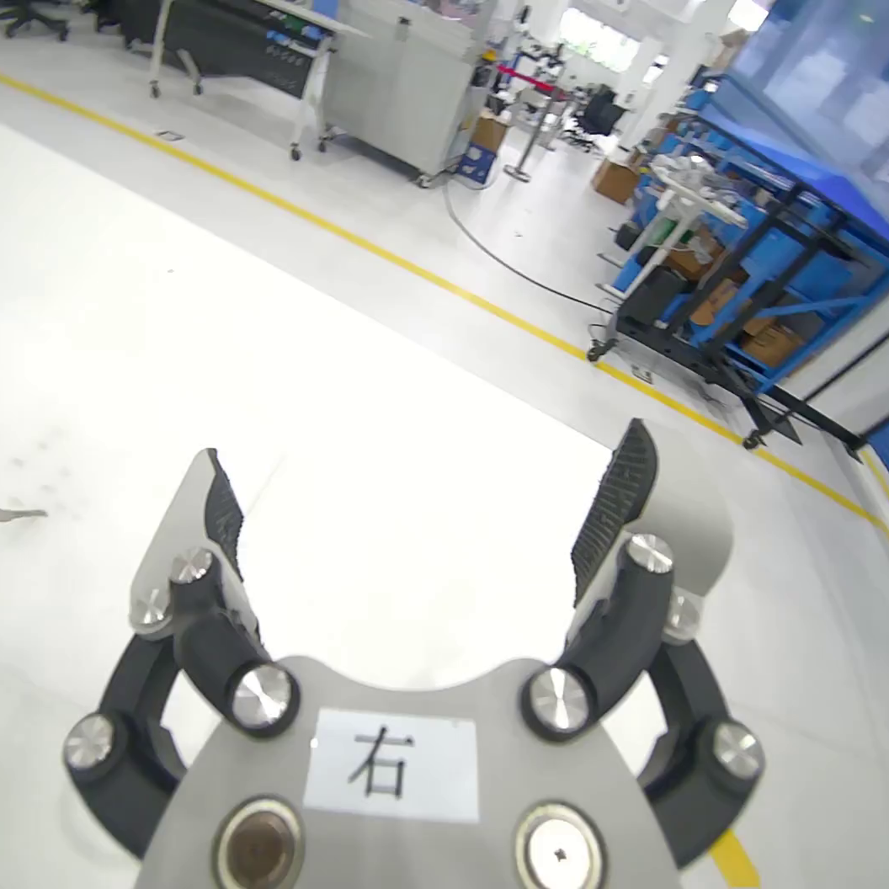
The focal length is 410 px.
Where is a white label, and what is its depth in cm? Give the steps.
Pixel: (370, 763)
Edge pixels: (309, 758), (476, 772)
Size in pixels = √((476 - 309)² + (772 - 758)²) = 168 px
Actual size ≈ 2.1 cm
Depth = focal length × actual size / size in pixels = 410 × 2.1 / 168 = 5.1 cm
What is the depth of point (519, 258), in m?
2.496
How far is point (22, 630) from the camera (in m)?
0.203
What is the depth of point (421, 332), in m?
1.729
